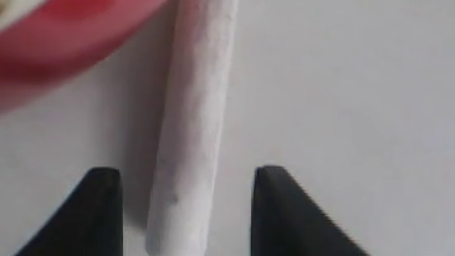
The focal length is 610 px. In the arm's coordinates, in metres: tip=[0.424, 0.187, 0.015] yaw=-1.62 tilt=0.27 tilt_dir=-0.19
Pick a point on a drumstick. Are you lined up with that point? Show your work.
Drumstick: pixel (182, 192)
Spot straight below the gripper: (180, 165)
Gap right in the picture ≈ 0.000 m
Gap up in the picture ≈ -0.007 m
Picture right, in the arm's axes = (cos(yaw), sin(yaw)) = (cos(-1.62), sin(-1.62)) = (-0.049, -0.999)
Picture up, in the arm's axes = (-sin(yaw), cos(yaw)) = (0.999, -0.049)
Move = gap right × picture right + gap up × picture up = 0.000 × (-0.049, -0.999) + (-0.007) × (0.999, -0.049) = (-0.007, 0.000) m
Target = tip + move = (0.424, 0.187) + (-0.007, 0.000) = (0.417, 0.187) m
Length of the move = √((-0.007)² + 0.000²) = 0.007 m
Lined up (within 0.02 m)? 0.007 < 0.02, so yes
